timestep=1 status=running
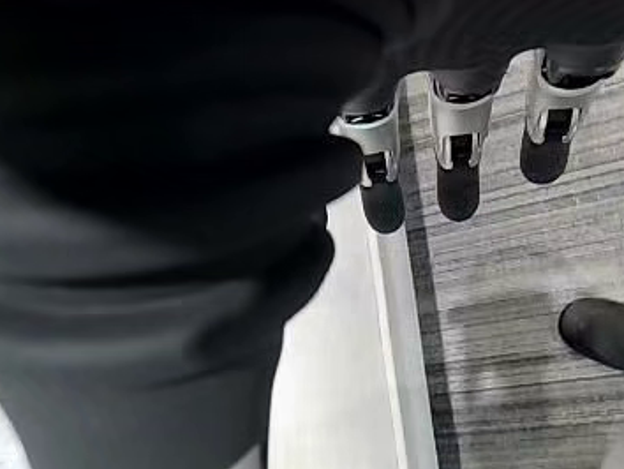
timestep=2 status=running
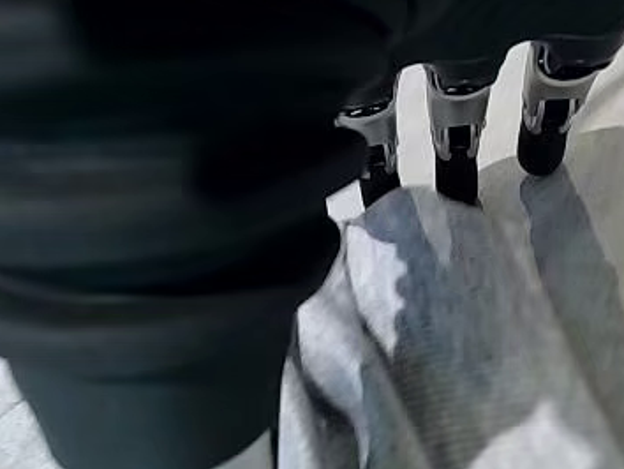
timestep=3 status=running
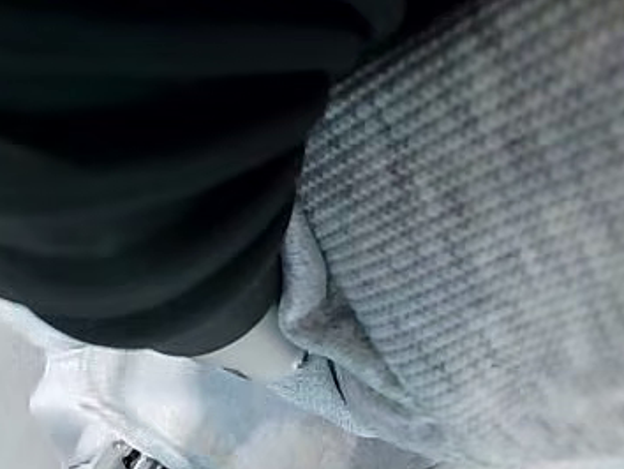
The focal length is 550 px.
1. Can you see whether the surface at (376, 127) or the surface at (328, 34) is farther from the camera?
the surface at (376, 127)
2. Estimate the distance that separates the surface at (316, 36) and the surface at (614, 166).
about 4.5 cm
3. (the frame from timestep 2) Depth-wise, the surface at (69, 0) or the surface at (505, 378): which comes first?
the surface at (69, 0)
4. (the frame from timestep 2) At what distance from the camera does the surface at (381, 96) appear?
about 13.3 cm
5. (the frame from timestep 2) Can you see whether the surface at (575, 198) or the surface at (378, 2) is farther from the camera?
the surface at (575, 198)
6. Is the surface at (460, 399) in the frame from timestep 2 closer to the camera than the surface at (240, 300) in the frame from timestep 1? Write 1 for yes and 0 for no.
0
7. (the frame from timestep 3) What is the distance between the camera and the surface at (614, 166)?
about 7.4 cm
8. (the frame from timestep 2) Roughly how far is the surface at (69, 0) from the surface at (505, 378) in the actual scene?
about 12.3 cm
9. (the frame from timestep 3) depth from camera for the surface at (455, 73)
about 7.6 cm
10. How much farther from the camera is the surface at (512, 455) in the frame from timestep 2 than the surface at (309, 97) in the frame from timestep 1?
6.2 cm
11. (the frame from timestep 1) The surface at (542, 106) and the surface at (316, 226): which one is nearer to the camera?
the surface at (316, 226)
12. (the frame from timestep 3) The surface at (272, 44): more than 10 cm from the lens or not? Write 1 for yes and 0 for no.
0
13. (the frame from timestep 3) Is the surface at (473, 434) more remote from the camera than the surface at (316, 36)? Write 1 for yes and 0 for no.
1
